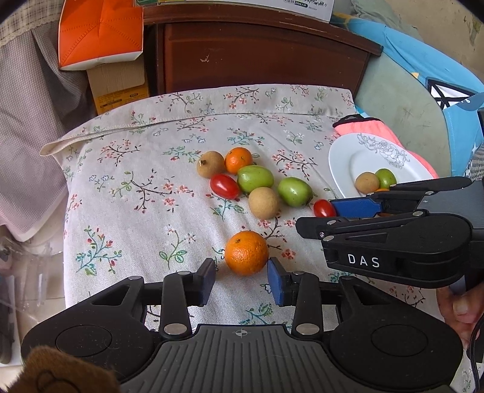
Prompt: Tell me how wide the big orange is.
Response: 3.2 centimeters

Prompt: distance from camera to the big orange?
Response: 15.5 centimeters

